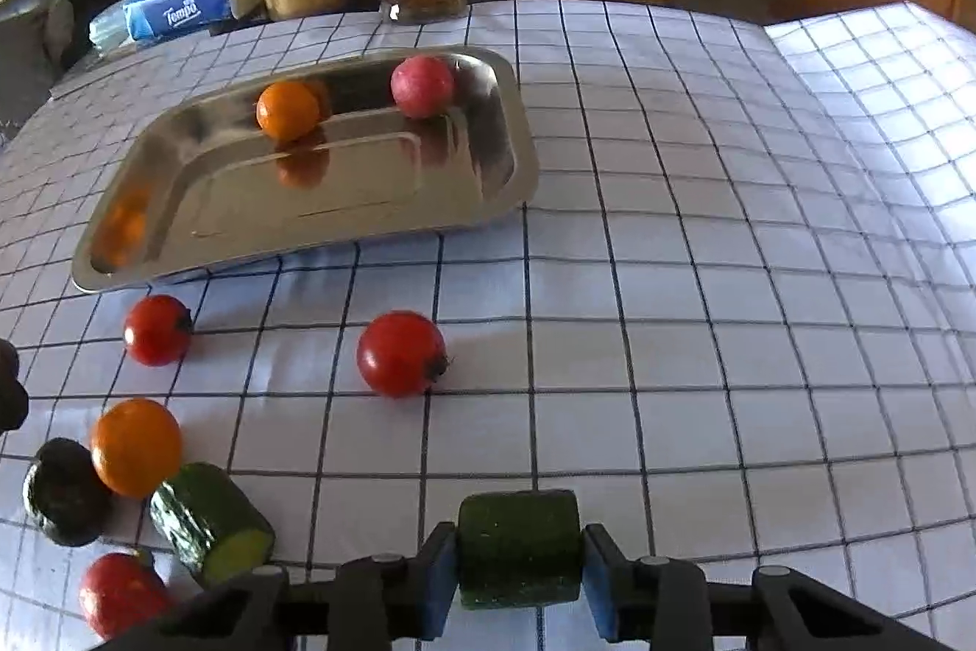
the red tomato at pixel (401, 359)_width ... 1.4in
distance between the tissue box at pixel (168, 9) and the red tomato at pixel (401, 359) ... 22.1in
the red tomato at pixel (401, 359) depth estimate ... 7.8in
